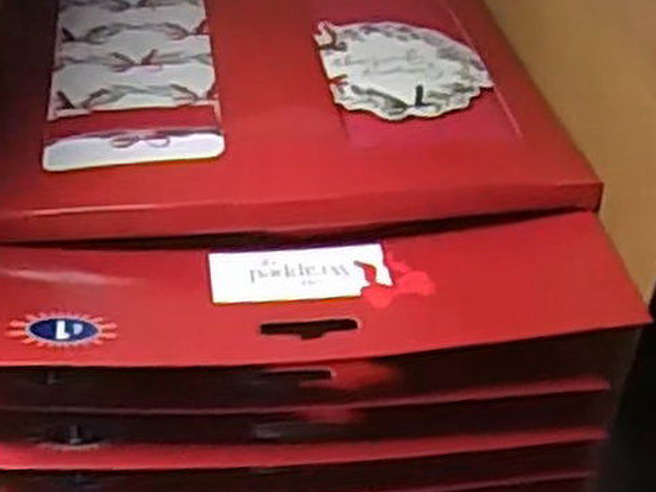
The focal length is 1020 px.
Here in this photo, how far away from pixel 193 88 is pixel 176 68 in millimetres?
17

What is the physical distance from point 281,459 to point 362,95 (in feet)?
0.415

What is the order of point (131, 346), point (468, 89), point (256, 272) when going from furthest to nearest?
point (468, 89) > point (256, 272) > point (131, 346)

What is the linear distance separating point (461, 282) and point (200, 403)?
89mm

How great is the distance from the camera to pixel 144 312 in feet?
0.972

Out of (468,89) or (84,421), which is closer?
(84,421)

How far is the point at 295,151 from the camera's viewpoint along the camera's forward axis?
13.10 inches

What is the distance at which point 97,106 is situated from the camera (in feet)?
1.155

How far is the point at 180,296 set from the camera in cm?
30.4

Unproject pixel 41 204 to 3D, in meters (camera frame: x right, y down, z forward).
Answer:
(-0.088, -0.013, 0.309)

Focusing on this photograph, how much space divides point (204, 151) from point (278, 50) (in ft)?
0.218

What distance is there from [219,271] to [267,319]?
0.025 m

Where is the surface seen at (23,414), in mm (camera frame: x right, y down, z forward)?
(-91, 50, 298)

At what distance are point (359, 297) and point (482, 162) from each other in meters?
0.064

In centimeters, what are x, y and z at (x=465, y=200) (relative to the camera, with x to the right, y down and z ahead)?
(4.3, -1.4, 33.0)

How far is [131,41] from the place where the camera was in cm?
39.1

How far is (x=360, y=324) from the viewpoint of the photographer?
30.1 centimetres

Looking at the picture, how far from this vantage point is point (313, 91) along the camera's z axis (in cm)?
35.6

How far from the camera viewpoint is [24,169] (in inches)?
12.51

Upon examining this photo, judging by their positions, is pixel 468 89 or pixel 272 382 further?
pixel 468 89

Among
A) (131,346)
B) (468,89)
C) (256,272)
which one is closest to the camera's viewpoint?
(131,346)

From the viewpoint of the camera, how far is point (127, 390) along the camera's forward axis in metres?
0.309

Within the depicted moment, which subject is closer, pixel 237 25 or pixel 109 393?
pixel 109 393
